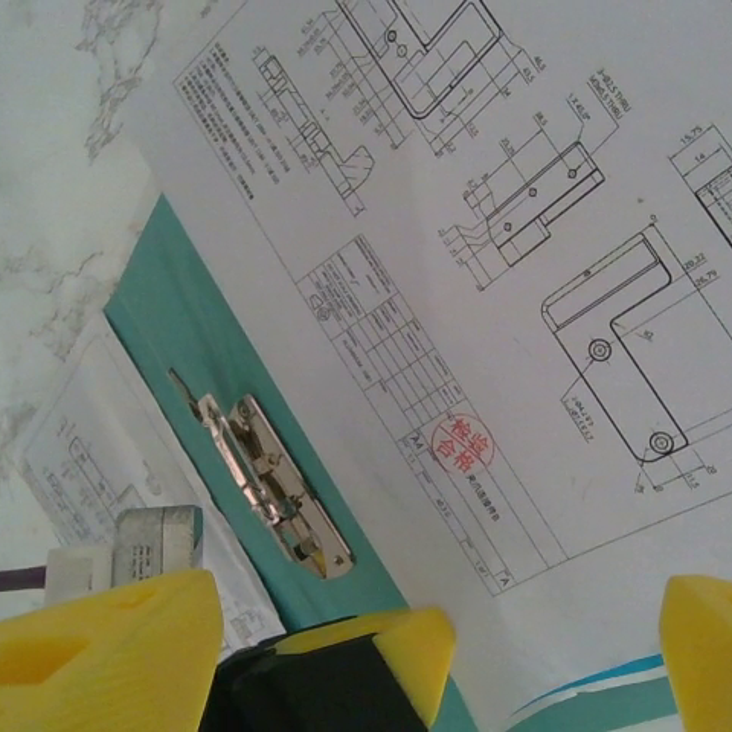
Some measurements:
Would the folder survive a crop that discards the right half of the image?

Yes.

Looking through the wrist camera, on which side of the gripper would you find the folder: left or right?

Left.

